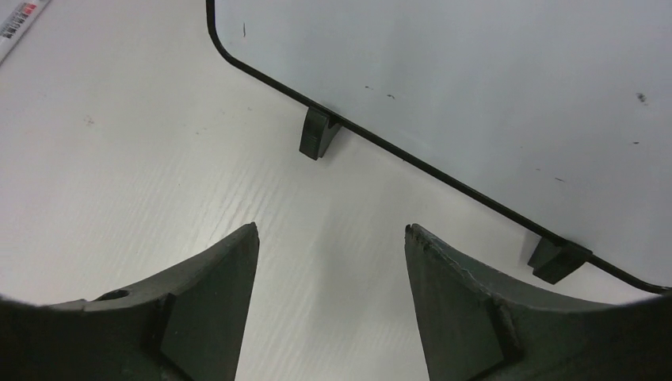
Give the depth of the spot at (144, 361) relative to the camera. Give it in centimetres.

Approximately 6.2cm.

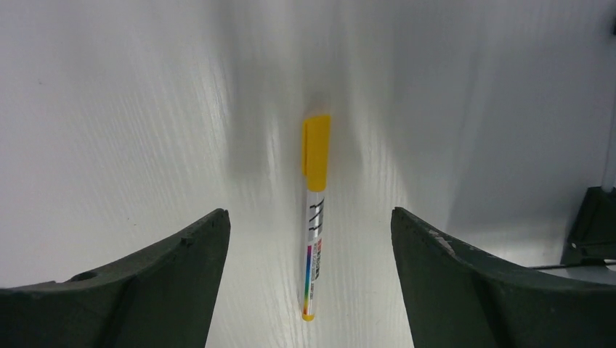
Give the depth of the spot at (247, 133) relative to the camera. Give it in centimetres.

Approximately 16.7cm.

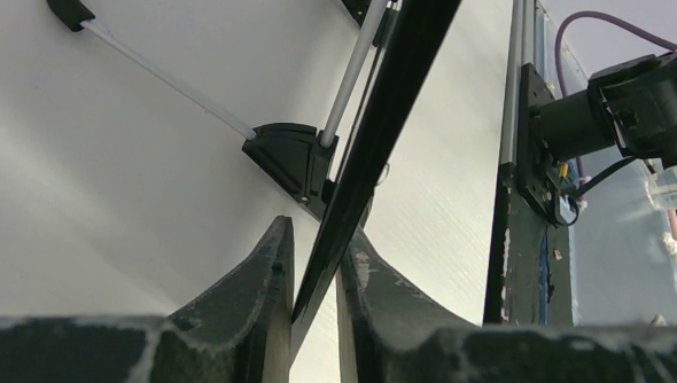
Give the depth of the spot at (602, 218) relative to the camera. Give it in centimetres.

Approximately 62.5cm.

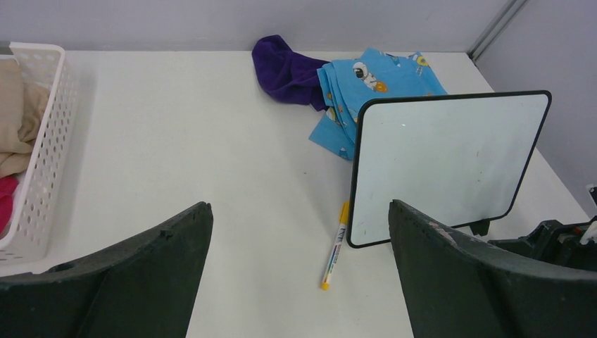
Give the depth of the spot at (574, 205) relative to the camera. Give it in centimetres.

Approximately 59.5cm.

